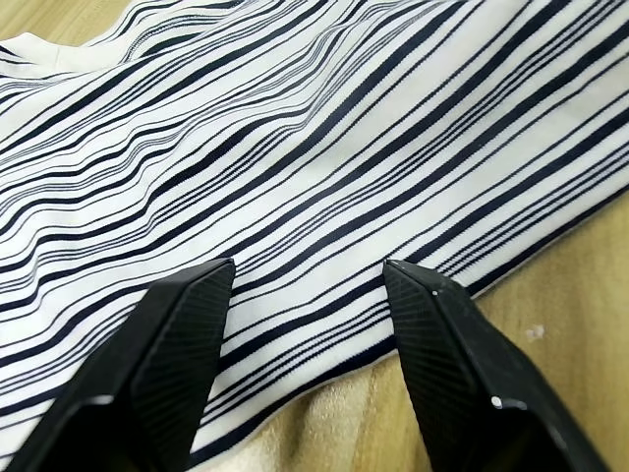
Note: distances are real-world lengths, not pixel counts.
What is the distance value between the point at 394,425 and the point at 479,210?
0.071m

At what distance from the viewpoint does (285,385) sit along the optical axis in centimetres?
9.2

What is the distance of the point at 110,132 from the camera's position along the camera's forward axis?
0.147 m

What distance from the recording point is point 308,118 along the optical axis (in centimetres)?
11.9

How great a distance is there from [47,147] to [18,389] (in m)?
0.118

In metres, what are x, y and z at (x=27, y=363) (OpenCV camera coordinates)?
(-0.107, 0.041, 0.108)

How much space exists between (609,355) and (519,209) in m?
0.046

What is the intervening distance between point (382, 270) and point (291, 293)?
31 millimetres

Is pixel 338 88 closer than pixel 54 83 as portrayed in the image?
Yes

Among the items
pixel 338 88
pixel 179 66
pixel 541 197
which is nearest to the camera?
pixel 541 197

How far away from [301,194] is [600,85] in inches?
4.01

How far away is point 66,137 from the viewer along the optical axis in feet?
0.497

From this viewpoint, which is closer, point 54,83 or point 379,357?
point 379,357

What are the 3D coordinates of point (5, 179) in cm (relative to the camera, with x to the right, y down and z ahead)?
(-15.8, -3.7, 14.8)

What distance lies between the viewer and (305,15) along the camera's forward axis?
5.75 inches

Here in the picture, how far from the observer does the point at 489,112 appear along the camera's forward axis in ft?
0.331

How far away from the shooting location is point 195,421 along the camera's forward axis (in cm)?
7.2

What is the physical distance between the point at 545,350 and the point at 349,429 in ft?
0.199

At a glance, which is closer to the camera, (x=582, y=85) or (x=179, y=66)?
(x=582, y=85)

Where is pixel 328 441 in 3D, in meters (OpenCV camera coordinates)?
(0.003, 0.056, 0.089)

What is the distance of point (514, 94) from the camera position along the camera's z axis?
99 millimetres

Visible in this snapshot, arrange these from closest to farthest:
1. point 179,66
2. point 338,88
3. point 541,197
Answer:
point 541,197, point 338,88, point 179,66

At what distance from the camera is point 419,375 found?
0.231 feet
